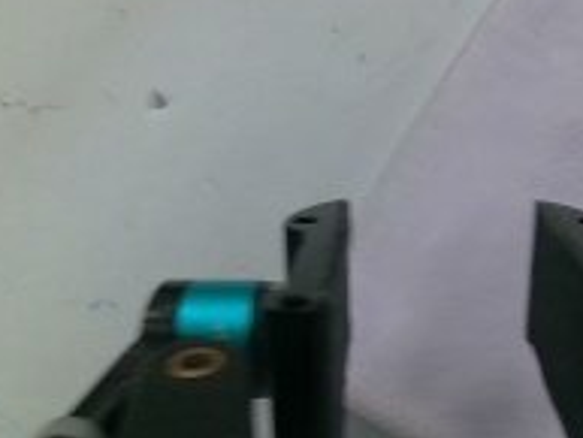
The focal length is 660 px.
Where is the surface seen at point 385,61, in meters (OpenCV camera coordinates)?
(0.027, -0.044, 0.184)

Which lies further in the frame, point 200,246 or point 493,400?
point 200,246

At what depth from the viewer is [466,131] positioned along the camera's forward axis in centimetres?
17.2

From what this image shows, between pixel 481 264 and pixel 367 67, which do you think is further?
pixel 367 67

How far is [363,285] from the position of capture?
16.4cm

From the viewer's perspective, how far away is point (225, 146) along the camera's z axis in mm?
183

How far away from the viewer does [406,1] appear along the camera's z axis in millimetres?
189

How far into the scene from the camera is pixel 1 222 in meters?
0.19

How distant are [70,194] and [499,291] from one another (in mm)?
116

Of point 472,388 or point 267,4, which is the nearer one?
point 472,388

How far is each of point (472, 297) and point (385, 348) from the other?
2.5 cm

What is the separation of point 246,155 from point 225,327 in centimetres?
10.5

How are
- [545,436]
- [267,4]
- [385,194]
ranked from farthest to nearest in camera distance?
[267,4]
[385,194]
[545,436]

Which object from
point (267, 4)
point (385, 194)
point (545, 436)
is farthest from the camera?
point (267, 4)

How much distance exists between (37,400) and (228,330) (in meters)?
0.11

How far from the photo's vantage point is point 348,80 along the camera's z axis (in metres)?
0.18

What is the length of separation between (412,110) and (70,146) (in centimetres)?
9.5

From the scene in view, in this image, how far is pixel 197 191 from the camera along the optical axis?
0.18 m

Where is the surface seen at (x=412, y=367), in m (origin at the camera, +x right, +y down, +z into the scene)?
(0.029, 0.036, 0.155)

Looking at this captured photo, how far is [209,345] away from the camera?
2.90 inches

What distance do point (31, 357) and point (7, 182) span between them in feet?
0.16

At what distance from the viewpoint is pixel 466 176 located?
0.17m

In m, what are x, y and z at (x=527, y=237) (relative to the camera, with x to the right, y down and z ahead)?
(0.060, 0.005, 0.160)
